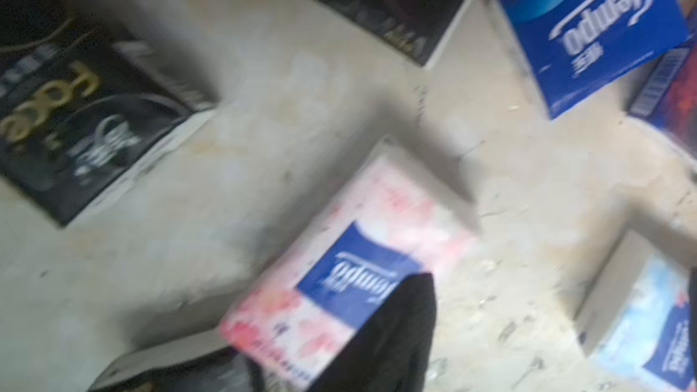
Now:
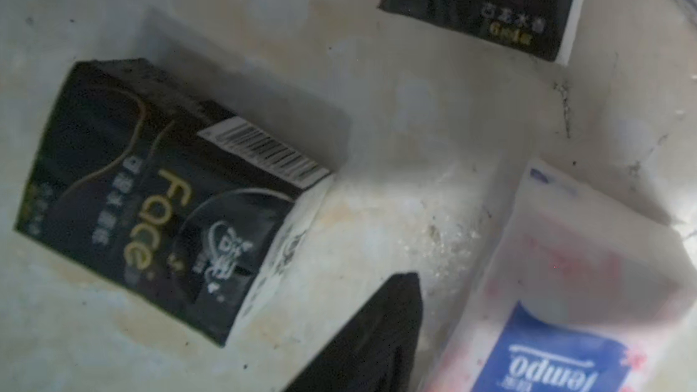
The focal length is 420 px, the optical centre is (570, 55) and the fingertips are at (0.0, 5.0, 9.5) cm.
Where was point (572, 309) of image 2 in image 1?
[392, 231]
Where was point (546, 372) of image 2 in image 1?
[360, 277]
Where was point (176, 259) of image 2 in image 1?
[55, 139]
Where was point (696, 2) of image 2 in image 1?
[517, 57]
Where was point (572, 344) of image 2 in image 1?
[384, 257]
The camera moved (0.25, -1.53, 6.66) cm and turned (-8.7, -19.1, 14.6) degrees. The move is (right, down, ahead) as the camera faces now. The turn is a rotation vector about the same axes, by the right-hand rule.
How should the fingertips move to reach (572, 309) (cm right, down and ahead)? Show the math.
Same point in image 1: (392, 231)
Lens distortion: small
With the camera's turn undone = (392, 231) rotated by (8.7, 19.1, -14.6) degrees = (581, 170)
Parallax in y = 170 - 309 = -139 px
Pixels from centre = 170 - 55 = 115 px
Depth = (focal length * move down - pixels from centre * move ahead) / parallax = (420 * (-1.53) - 115 * 6.66) / (-139) = (-642.6 - 765.9) / (-139) = -1408.5 / (-139) = 10.1 cm
Right of the camera: about 0.1 cm
Down from the camera: about 5.7 cm
From the fingertips = (right, down, depth) - fingertips = (0.1, 5.7, 10.1) - (0.0, 5.0, 9.5) = (0.1, 0.7, 0.6) cm
Is that point where the fingertips would close? yes
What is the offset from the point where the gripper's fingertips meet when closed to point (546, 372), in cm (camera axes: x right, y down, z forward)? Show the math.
Same point in image 1: (360, 277)
Lens distortion: small
With the camera's turn undone = (360, 277) rotated by (8.7, 19.1, -14.6) degrees = (566, 210)
Parallax in y = 210 - 372 = -162 px
Pixels from centre = 210 - 55 = 155 px
Depth = (focal length * move down - pixels from centre * move ahead) / parallax = (420 * (-1.53) - 155 * 6.66) / (-162) = (-642.6 - 1032.3) / (-162) = -1674.9 / (-162) = 10.3 cm
Right of the camera: about -0.6 cm
Down from the camera: about 7.3 cm
From the fingertips = (right, down, depth) - fingertips = (-0.6, 7.3, 10.3) - (0.0, 5.0, 9.5) = (-0.6, 2.3, 0.8) cm
Is that point where the fingertips would close? no
